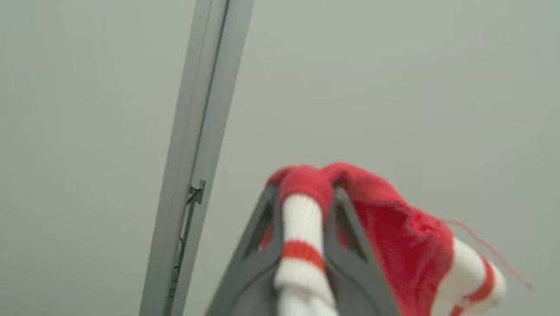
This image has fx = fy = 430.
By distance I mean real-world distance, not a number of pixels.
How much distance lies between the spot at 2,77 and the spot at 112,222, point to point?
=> 24.0 centimeters
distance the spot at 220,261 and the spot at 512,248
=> 39.7 centimeters
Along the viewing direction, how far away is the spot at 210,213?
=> 58.7 centimeters
